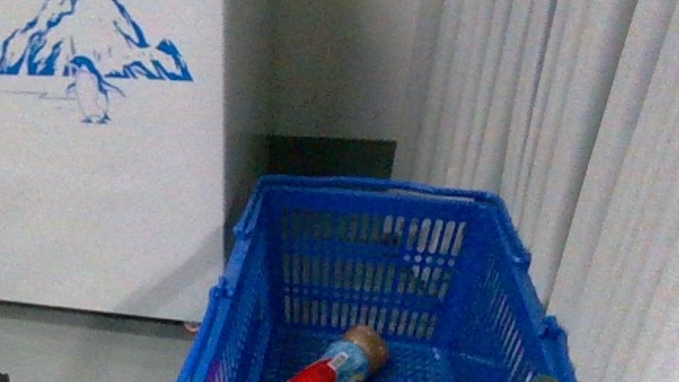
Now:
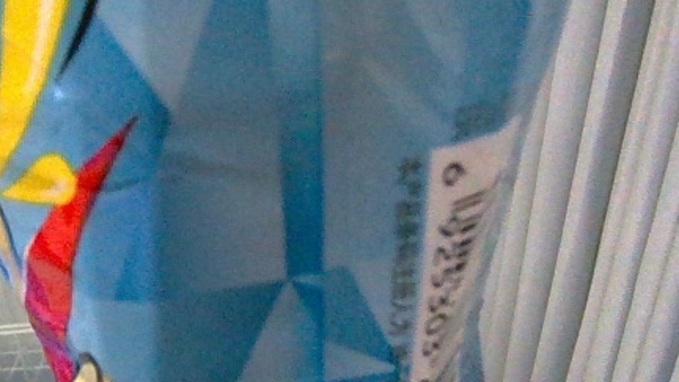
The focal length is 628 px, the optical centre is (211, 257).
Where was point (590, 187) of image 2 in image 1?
out of view
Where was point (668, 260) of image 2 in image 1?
out of view
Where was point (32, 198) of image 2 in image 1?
out of view
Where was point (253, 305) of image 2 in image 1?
out of view
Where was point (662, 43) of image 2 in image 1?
out of view
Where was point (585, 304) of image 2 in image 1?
out of view
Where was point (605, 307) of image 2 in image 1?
out of view
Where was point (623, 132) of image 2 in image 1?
out of view
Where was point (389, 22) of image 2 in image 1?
out of view
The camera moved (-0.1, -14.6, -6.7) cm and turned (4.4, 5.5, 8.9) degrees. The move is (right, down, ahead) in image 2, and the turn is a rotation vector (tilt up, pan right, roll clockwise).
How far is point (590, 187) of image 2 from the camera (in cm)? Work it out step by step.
Same point in image 1: out of view, so can't triangulate
Estimated depth ≈ 46.4 cm
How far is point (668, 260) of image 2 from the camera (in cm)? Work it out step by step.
Same point in image 1: out of view, so can't triangulate
Estimated depth ≈ 40.2 cm
